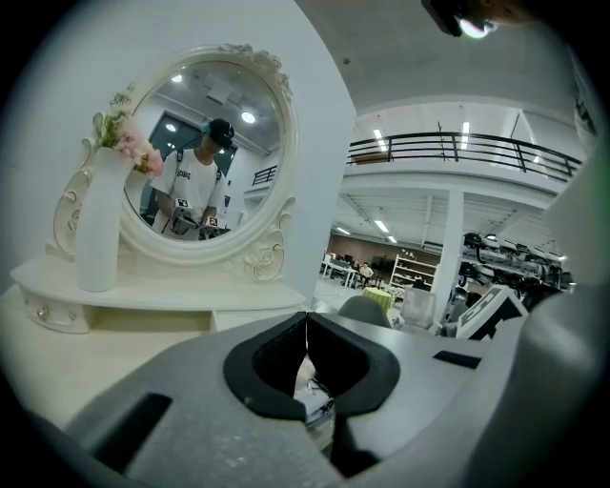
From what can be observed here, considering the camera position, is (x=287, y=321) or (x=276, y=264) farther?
(x=276, y=264)

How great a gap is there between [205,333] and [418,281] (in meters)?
6.521

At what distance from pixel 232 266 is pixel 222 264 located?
0.096 ft

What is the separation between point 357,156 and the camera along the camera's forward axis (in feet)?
9.531

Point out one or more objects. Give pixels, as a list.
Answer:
- oval mirror (205, 162)

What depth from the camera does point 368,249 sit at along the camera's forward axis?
562.9 centimetres

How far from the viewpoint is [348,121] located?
72.4cm

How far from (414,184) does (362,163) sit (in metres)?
1.329

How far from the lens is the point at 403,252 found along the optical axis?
16.643ft

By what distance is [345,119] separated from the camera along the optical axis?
698 mm

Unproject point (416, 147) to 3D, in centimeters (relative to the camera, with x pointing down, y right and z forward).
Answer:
(-187.8, 222.5, 210.4)

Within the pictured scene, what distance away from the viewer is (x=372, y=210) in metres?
3.747

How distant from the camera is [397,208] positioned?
3.069m

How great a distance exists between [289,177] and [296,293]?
40.5 cm

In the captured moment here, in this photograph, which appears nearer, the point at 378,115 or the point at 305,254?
the point at 305,254

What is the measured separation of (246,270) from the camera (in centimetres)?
41.8

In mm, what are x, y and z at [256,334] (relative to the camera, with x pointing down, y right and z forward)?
(52, -27, 70)

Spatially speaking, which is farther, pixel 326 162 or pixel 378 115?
pixel 378 115
